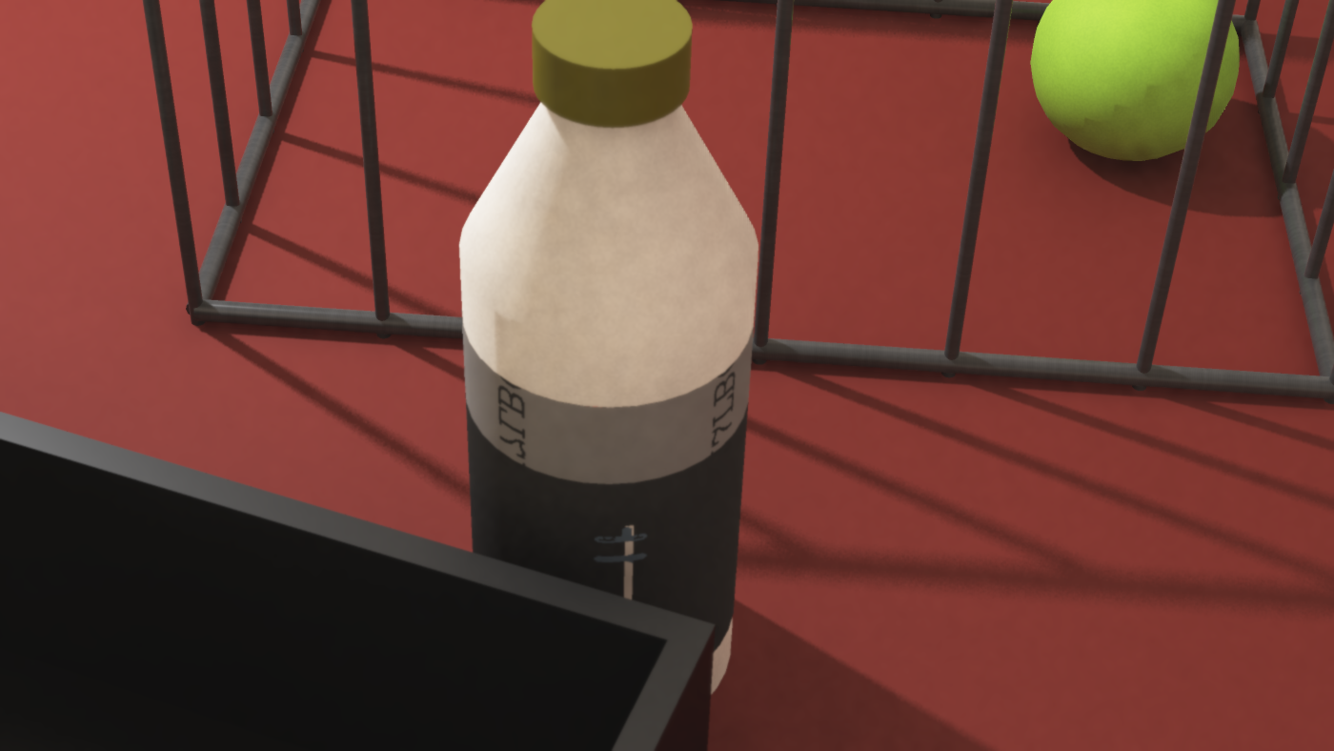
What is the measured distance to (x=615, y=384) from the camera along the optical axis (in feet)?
1.40

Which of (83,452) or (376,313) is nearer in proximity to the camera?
(83,452)

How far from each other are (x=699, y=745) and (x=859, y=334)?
7.65 inches

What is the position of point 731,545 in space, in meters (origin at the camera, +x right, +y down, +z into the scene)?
(0.014, 0.038, 0.484)

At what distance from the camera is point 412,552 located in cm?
43.7

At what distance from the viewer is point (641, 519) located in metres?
0.45

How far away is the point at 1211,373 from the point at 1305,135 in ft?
0.32

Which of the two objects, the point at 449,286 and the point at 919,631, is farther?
the point at 449,286

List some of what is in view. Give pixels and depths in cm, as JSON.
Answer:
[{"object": "bottle", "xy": [611, 325], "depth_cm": 41.9}]

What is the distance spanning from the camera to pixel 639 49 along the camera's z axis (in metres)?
0.40

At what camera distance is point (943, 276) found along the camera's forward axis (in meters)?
0.63

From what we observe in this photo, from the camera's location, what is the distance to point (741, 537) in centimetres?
54.9

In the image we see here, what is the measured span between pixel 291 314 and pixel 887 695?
200mm

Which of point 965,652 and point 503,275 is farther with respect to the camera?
point 965,652

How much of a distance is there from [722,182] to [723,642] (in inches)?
4.83

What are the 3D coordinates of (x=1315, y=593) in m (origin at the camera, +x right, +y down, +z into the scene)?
(0.160, 0.054, 0.539)

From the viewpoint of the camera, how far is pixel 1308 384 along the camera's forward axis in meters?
0.59

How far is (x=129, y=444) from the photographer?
0.57 meters
